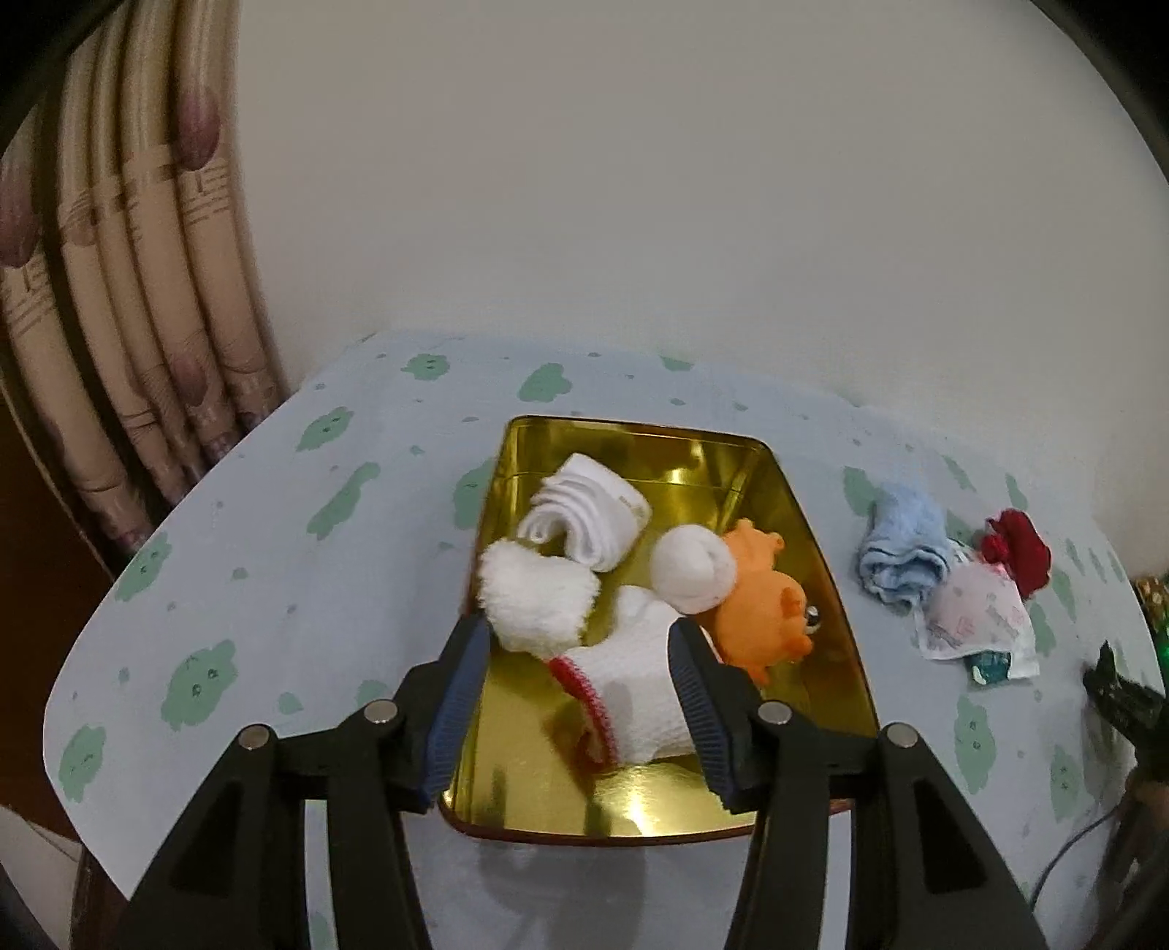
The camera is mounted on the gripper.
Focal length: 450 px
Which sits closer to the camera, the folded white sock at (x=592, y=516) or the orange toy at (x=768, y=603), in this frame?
the orange toy
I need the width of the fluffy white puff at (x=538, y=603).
2.0 inches
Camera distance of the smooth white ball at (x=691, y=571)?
8.0 inches
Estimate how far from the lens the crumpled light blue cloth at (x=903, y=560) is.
9.5 inches
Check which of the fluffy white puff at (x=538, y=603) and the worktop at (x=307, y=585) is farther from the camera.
the worktop
